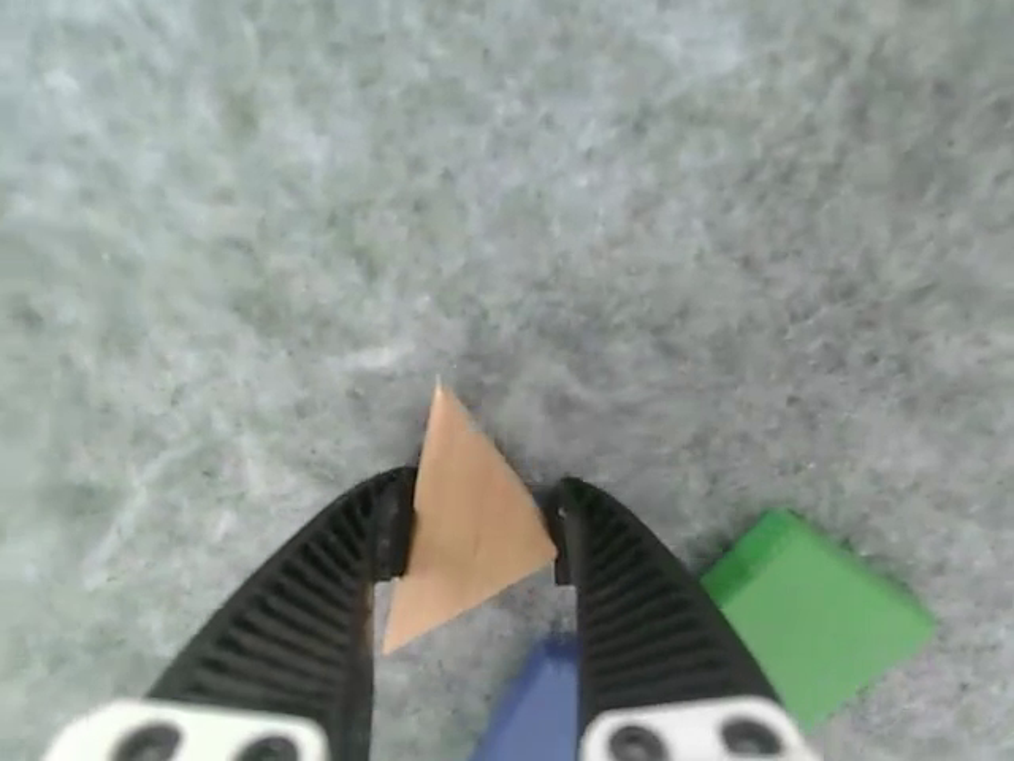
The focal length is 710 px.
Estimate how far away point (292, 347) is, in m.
0.110
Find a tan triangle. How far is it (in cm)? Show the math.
Pixel: (460, 547)
Edges: (415, 519), (555, 547)
Size in the image = sqrt((555 - 415)**2 + (547 - 519)**2) = 143 px
Physical size ~ 2.3 cm
Depth = focal length * physical size / size in the image = 710 * 2.3 / 143 = 11.4 cm
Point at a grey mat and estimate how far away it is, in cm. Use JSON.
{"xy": [476, 191], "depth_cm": 10.4}
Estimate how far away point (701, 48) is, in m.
0.098
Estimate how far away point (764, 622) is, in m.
0.122
